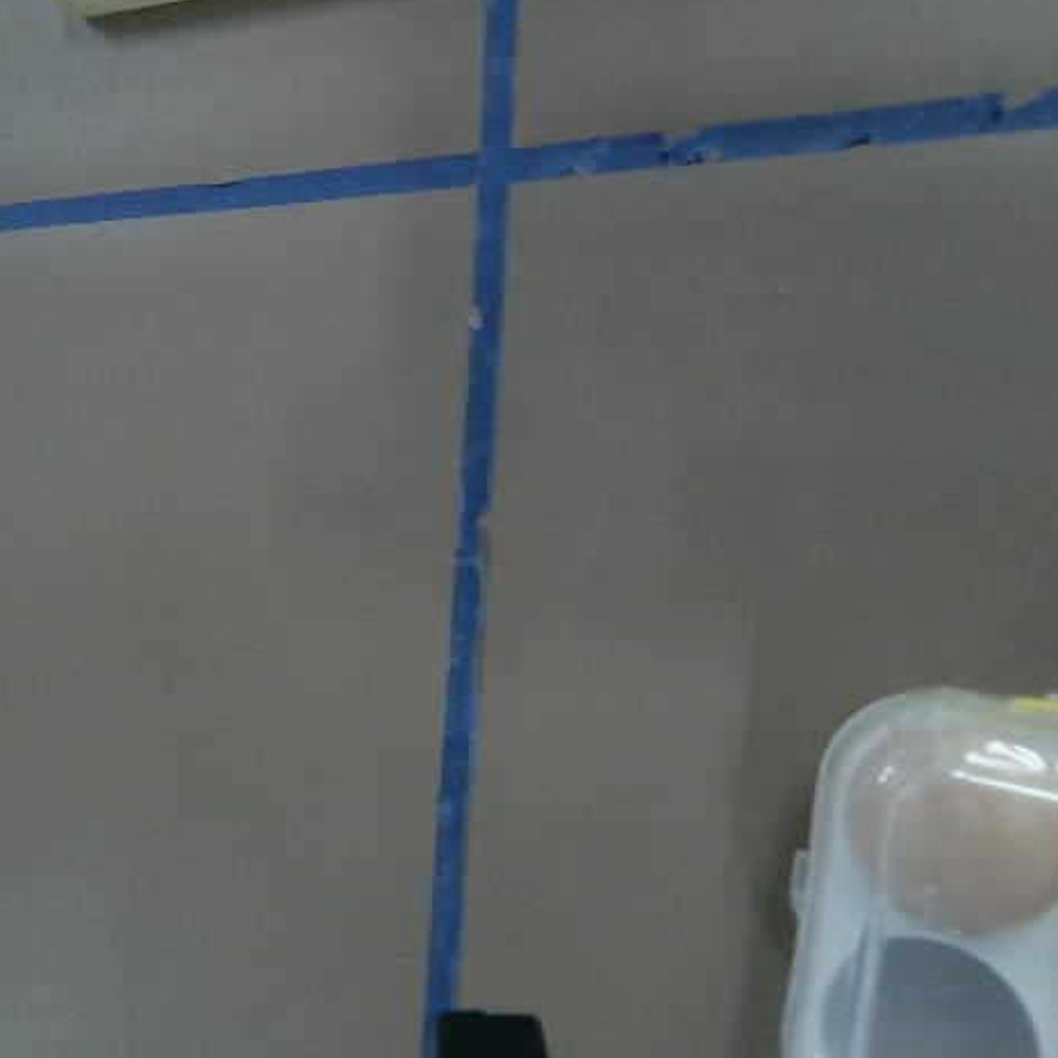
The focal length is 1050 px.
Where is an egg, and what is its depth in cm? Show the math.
Location: (965, 840)
Edges: (958, 931), (968, 736)
Apparent size = √((968 − 958)² + (931 − 736)²) = 195 px
True size ≈ 4.1 cm
Distance = focal length × true size ÷ apparent size = 1050 × 4.1 ÷ 195 = 22.1 cm
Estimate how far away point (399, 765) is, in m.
0.309
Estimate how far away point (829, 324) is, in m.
0.268
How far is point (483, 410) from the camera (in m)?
0.306
